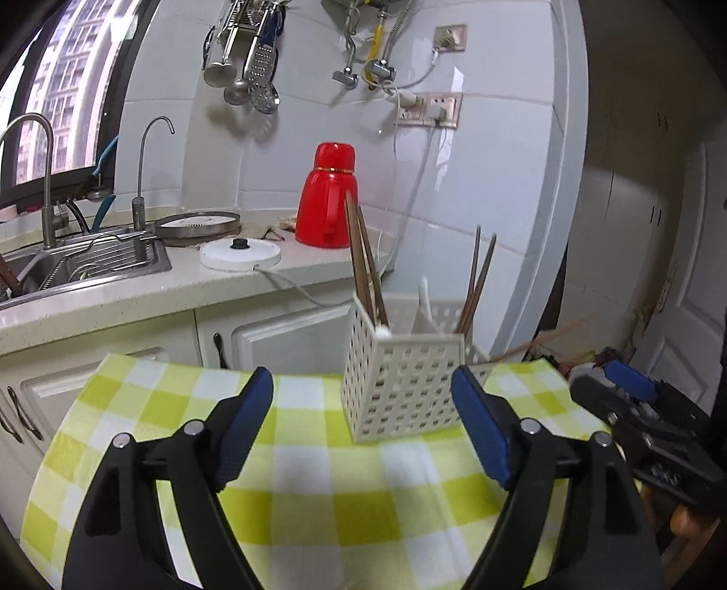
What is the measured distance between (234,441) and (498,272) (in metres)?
0.525

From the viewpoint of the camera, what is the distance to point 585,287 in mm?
1632

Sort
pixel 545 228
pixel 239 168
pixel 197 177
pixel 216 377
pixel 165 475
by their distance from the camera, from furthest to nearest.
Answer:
pixel 239 168, pixel 197 177, pixel 545 228, pixel 216 377, pixel 165 475

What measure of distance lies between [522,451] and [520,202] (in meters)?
0.490

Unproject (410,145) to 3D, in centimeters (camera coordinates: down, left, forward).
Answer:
(-35.4, -11.1, 57.0)

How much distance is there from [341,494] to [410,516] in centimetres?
6.9

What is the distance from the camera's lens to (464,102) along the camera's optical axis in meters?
0.450

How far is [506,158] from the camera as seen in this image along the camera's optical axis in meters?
0.426

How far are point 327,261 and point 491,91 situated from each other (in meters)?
0.490

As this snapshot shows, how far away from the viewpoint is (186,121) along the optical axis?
0.616 meters

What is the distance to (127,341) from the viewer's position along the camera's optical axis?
317 mm

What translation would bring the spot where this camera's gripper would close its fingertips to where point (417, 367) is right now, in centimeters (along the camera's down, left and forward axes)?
(2.7, -5.0, 11.3)

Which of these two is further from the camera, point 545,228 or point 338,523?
point 545,228

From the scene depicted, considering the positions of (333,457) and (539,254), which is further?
(539,254)

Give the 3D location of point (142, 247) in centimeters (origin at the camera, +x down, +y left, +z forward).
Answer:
(-10.8, 46.1, 44.9)

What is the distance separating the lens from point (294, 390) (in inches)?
13.35

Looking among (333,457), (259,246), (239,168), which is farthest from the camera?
(239,168)

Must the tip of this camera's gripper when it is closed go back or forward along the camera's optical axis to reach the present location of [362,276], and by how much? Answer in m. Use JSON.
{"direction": "forward", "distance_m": 0.139}

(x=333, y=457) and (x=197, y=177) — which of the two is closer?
(x=333, y=457)

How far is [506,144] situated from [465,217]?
6.88 inches

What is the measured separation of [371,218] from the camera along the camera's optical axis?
69.9cm

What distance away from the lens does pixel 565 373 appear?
1308 mm

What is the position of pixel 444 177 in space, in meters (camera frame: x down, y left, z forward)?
(-0.255, -0.173, 0.531)

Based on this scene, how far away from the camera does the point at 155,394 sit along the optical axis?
0.871 ft

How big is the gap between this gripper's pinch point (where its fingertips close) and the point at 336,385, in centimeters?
24.6

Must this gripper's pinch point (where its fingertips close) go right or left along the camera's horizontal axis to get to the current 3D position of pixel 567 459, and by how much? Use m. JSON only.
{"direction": "right", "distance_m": 0.065}

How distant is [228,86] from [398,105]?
43.2 centimetres
